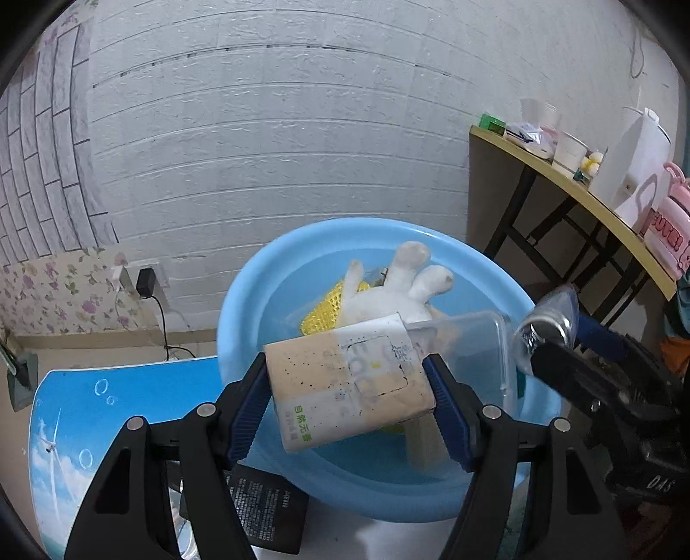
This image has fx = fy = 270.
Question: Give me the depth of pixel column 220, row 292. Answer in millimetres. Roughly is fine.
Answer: 692

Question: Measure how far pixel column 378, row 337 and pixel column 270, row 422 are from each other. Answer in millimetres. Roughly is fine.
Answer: 64

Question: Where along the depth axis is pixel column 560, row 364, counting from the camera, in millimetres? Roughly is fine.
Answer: 80

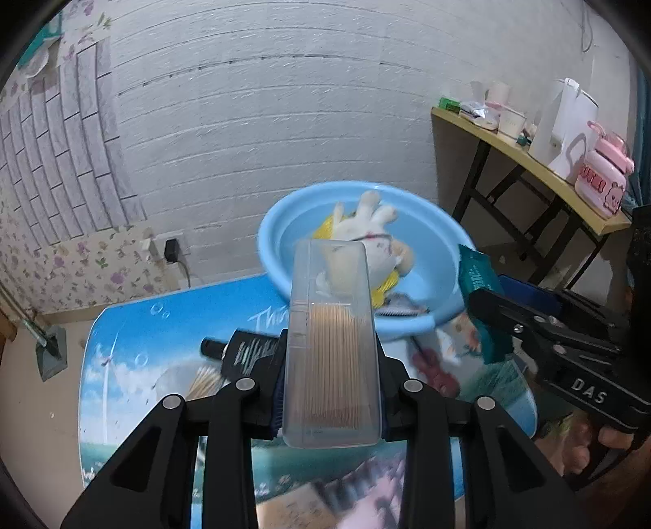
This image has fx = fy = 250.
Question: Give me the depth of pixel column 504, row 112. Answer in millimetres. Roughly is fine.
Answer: 378

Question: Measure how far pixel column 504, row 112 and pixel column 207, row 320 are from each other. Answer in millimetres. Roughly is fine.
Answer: 716

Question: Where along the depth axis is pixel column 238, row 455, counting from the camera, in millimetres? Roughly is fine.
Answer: 46

